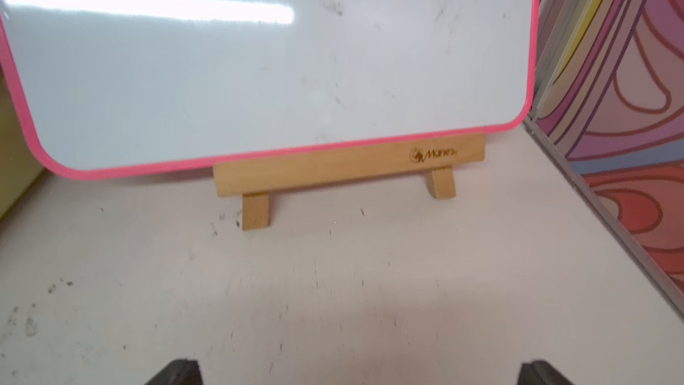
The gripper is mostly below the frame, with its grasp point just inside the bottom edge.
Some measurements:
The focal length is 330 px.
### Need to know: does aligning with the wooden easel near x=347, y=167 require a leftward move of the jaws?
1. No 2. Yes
2

